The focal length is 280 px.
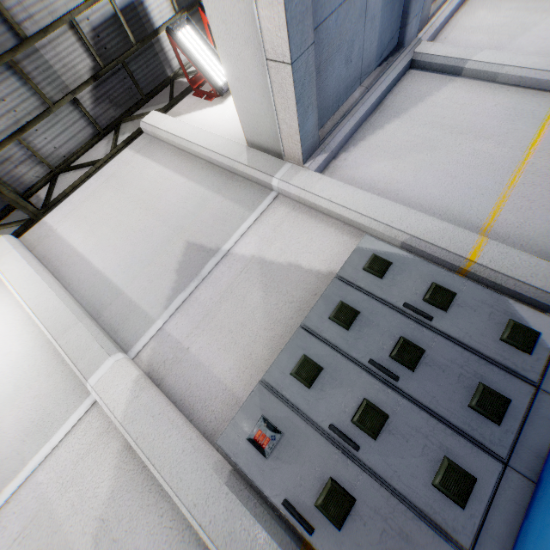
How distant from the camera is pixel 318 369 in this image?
270cm

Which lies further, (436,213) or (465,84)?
(465,84)

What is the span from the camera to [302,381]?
106 inches

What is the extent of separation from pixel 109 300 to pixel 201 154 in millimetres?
3206

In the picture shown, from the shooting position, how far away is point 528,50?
17.1ft

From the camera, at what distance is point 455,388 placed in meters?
2.44

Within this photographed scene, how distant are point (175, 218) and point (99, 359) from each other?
254 centimetres

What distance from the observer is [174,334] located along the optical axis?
3.88 meters

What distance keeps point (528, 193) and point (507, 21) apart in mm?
4711

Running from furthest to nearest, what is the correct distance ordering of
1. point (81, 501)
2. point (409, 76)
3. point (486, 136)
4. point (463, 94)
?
1. point (409, 76)
2. point (463, 94)
3. point (486, 136)
4. point (81, 501)

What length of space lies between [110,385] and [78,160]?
566 cm

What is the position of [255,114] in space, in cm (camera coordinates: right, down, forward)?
(-31, -260, 446)

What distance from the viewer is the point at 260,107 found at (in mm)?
4270

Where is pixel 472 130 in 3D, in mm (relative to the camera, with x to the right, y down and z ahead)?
(3278, -2407, 4570)

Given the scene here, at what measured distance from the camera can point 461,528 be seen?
6.68 ft

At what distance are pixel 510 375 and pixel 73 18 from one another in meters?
8.93

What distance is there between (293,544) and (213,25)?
5945 millimetres

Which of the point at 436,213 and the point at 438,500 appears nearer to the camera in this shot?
the point at 438,500

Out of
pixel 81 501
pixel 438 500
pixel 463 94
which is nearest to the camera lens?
pixel 438 500

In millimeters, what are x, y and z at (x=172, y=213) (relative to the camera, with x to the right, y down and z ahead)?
(-1866, -1116, 4996)

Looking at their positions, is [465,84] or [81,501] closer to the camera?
[81,501]

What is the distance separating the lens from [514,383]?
2375mm

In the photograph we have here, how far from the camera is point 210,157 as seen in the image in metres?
5.29
